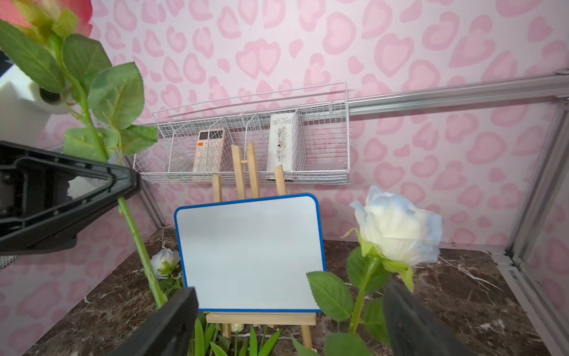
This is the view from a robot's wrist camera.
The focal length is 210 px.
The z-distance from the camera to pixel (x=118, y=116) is 18 centimeters.
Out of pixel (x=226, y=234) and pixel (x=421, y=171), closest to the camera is pixel (x=226, y=234).
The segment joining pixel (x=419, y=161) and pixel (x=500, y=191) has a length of 19 centimeters.
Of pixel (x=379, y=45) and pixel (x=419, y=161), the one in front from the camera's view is pixel (x=379, y=45).
